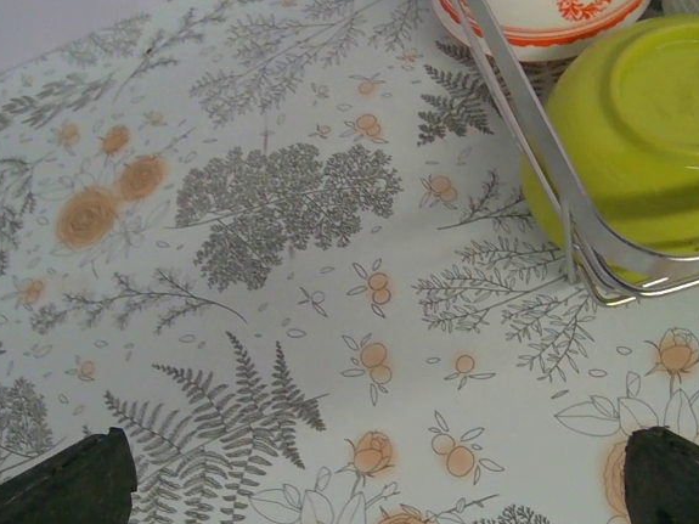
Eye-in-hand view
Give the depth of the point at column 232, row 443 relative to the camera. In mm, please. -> 250 millimeters.
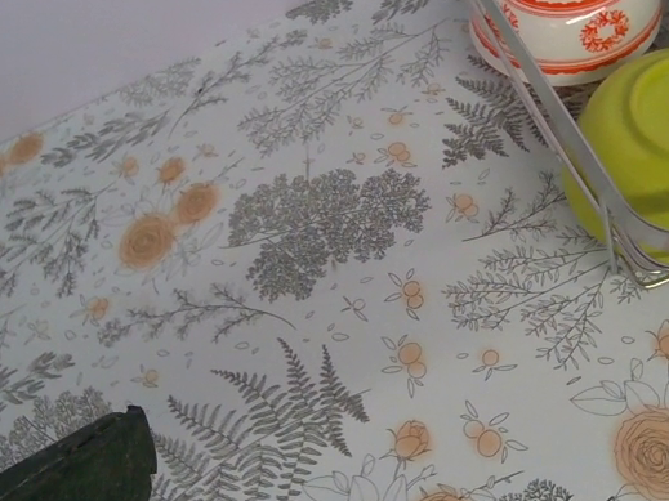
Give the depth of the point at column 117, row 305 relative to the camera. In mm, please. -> 374 millimeters.
